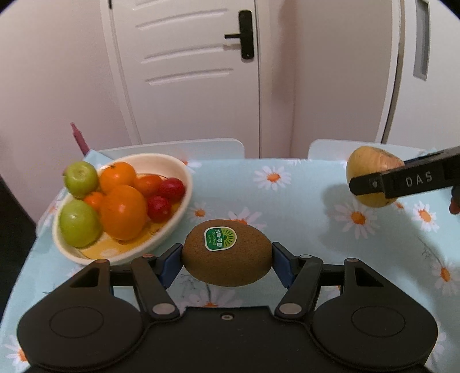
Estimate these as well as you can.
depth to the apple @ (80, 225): 0.20m.
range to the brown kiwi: 0.12m.
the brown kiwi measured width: 0.06m.
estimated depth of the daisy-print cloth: 0.26m.
